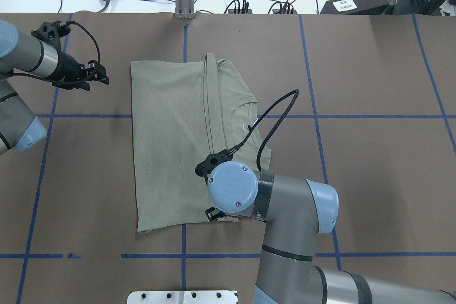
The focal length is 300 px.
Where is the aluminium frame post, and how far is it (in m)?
(184, 9), 0.991 m
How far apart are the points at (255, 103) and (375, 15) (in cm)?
57.7
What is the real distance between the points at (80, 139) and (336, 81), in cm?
81.4
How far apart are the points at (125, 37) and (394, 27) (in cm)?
93.2
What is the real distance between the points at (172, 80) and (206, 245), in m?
0.502
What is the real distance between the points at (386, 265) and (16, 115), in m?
0.951
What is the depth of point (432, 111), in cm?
91.0
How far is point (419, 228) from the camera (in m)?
0.792
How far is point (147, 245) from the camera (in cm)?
76.4
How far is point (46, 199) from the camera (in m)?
0.802
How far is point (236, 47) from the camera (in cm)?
99.0
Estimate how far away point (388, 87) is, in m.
0.938
